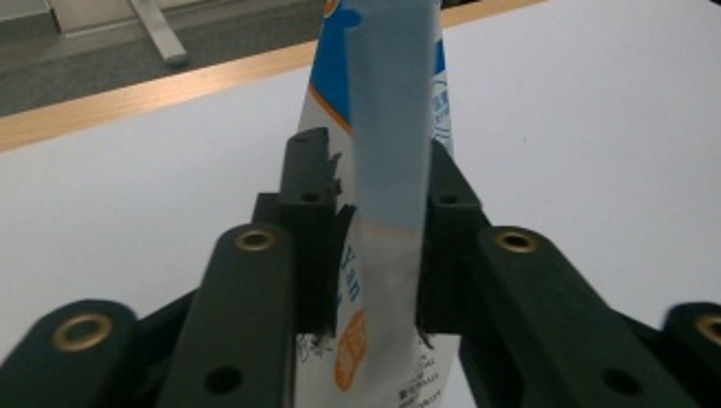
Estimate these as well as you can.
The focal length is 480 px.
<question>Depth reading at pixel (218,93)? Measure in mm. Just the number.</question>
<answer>305</answer>
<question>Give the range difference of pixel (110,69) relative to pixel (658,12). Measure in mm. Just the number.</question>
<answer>815</answer>
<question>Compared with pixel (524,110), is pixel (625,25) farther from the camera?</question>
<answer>yep</answer>
